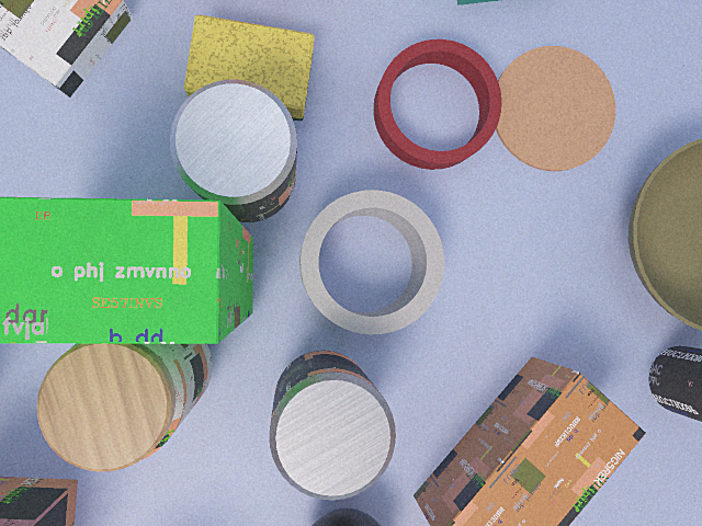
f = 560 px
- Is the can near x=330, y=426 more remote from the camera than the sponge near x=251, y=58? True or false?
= false
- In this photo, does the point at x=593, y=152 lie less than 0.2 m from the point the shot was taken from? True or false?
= false
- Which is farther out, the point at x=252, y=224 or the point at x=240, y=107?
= point at x=252, y=224
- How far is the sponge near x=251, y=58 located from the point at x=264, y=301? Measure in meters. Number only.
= 0.180
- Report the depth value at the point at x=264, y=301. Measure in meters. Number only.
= 0.427
